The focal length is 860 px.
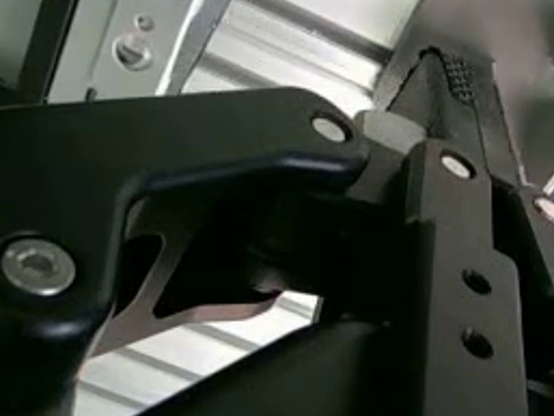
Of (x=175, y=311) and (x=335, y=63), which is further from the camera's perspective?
(x=335, y=63)

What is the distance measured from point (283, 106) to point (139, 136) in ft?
0.082

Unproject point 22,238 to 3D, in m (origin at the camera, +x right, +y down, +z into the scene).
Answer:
(-0.023, 0.003, 0.081)

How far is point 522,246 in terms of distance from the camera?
11.8cm

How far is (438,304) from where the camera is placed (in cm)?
8.9

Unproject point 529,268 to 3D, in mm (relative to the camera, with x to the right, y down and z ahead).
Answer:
(34, 8, 113)

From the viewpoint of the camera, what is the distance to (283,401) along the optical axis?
79mm

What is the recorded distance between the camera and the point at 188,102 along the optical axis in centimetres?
11.0

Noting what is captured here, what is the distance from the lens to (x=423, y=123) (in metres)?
0.145

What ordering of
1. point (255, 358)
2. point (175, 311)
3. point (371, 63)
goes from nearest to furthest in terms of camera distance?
1. point (255, 358)
2. point (175, 311)
3. point (371, 63)

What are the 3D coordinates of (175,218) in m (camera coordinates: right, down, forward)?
(-0.011, 0.001, 0.101)

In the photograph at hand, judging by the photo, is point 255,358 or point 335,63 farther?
point 335,63

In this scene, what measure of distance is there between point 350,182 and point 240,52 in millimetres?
290

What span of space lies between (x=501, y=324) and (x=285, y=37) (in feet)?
1.023

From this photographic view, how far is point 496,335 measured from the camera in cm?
8.8

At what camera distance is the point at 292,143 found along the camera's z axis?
0.362 feet

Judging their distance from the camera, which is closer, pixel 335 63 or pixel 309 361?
pixel 309 361

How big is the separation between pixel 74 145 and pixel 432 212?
0.043 meters

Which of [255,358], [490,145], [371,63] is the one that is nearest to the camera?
[255,358]

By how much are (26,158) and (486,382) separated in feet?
0.167

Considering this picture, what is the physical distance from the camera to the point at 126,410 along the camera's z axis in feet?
1.769

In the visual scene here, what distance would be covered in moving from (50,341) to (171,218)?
0.028 meters

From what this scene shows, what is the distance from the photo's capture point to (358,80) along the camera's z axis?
0.394 m
